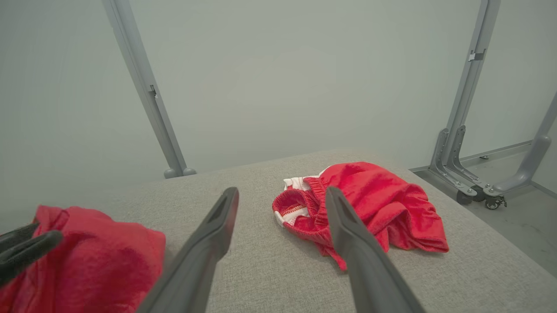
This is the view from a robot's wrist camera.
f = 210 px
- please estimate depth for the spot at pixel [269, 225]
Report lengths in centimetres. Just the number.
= 26.5
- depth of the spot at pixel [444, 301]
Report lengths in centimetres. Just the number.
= 17.2
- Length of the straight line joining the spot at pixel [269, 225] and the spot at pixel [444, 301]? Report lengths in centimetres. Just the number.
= 18.1
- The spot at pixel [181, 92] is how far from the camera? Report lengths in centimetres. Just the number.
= 59.7
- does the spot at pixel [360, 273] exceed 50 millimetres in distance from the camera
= yes
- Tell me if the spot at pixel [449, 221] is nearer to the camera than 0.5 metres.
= yes
